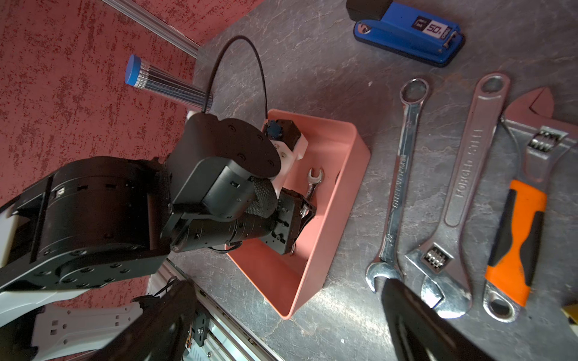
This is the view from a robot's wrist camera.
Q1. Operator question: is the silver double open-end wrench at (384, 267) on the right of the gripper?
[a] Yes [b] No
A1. a

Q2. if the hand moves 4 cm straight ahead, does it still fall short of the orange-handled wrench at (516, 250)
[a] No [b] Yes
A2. b

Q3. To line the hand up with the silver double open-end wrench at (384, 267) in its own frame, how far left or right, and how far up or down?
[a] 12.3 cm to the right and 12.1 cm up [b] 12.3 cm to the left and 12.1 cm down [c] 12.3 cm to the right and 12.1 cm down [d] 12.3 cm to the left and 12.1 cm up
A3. c

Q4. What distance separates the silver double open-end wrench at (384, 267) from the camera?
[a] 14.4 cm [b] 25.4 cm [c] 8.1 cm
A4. b

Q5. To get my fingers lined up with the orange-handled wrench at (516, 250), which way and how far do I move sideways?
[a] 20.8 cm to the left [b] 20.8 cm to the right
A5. b

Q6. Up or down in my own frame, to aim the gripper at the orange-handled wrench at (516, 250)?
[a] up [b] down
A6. b

